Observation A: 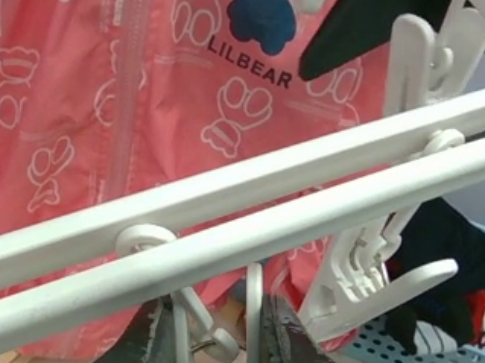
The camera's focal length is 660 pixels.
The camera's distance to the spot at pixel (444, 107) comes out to 15 cm.
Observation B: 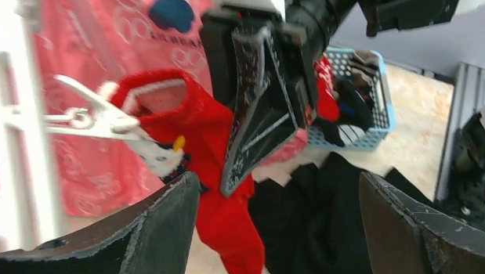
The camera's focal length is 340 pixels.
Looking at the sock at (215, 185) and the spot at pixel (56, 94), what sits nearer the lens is the sock at (215, 185).
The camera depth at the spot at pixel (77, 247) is 7 cm.
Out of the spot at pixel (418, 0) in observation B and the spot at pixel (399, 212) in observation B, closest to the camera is the spot at pixel (399, 212) in observation B.
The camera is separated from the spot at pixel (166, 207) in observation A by 12 cm.
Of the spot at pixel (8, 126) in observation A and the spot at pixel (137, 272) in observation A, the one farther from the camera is the spot at pixel (8, 126) in observation A.
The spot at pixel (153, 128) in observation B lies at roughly 23 cm from the camera.
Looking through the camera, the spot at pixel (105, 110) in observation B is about 22 cm away.
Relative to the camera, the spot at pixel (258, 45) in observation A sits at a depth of 43 cm.
